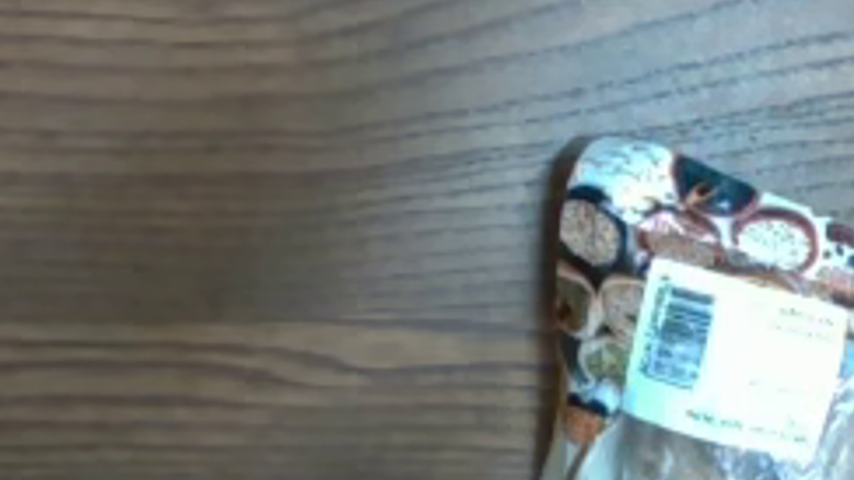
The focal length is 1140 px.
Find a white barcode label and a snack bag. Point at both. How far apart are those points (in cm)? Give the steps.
White barcode label: pixel (740, 341), depth ≈ 27.1 cm
Snack bag: pixel (841, 408), depth ≈ 27.2 cm
Gap in the image plane ≈ 2.9 cm
Depth gap = 27.2 - 27.1 = 0.1 cm
Distance = sqrt(gap in the image plane^2 + depth gap^2) = sqrt(2.9^2 + 0.1^2) = 2.9 cm
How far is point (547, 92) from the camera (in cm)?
31.0
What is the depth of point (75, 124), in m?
0.298
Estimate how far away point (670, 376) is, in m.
0.273
